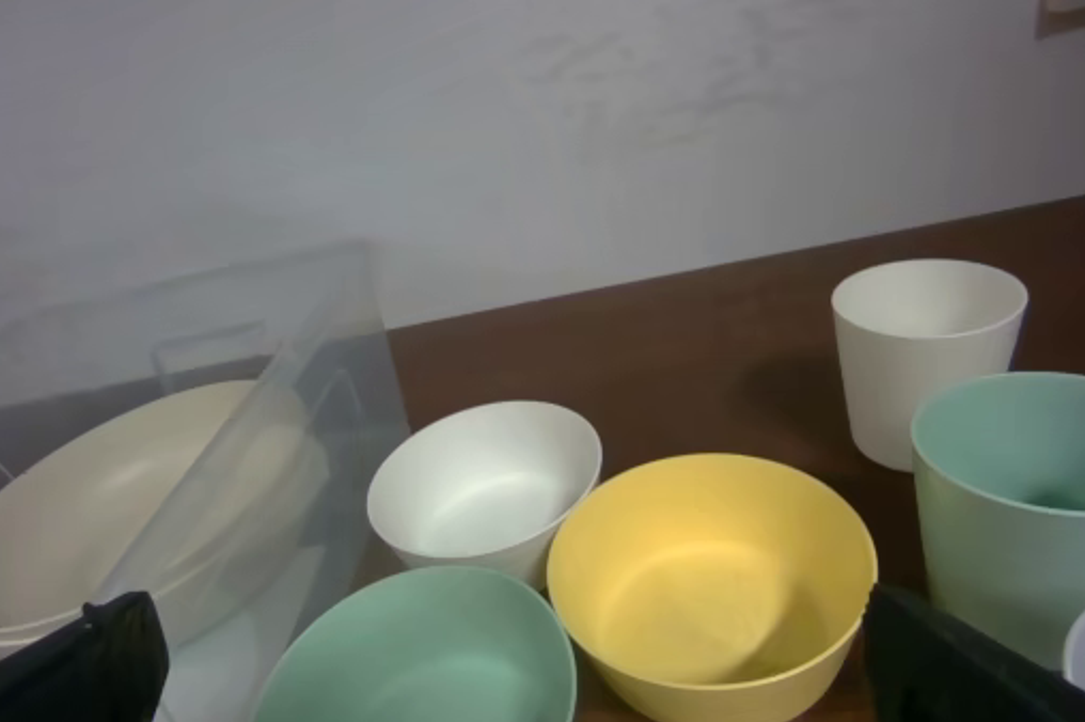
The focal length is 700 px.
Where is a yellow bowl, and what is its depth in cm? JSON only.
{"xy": [712, 558], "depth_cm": 31.6}
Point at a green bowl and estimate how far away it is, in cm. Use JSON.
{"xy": [423, 678], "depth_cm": 29.6}
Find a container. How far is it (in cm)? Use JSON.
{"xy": [272, 323], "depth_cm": 44.1}
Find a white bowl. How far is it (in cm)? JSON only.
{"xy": [475, 492], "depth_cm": 40.0}
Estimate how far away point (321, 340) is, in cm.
34.2
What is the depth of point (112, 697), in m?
0.08
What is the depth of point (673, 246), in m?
0.59
